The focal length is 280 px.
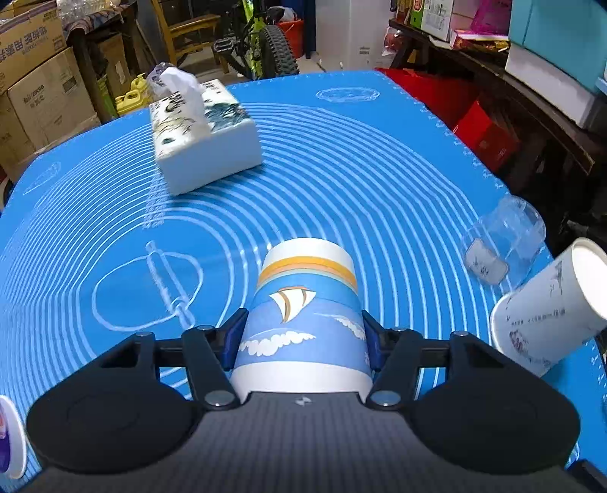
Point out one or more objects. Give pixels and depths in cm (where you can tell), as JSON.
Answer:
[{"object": "clear plastic cup", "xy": [505, 243]}, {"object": "white tissue box", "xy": [205, 137], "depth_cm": 20.7}, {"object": "white lid", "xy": [11, 436]}]

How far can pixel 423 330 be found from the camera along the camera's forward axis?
161 mm

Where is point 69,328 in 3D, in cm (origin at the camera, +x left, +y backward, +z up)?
(18.8, -16.1, -6.6)

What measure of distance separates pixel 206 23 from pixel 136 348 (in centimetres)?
197.8

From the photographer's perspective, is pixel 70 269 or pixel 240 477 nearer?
pixel 240 477

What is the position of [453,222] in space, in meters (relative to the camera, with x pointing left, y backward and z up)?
(-0.125, -0.212, 0.021)

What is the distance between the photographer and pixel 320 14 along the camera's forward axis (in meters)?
1.285

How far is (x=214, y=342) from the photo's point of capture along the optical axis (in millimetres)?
101

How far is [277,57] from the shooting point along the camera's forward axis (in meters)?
0.535

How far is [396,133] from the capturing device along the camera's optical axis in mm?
288

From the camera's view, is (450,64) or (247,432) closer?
(247,432)

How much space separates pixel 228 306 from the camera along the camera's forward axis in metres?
0.176

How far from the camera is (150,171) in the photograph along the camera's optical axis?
26.7 cm

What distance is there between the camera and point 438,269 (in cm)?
18.6

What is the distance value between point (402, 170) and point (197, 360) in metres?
0.238

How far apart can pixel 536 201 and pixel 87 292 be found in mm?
860

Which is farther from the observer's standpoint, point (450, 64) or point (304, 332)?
point (450, 64)

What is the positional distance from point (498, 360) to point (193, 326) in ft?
0.542
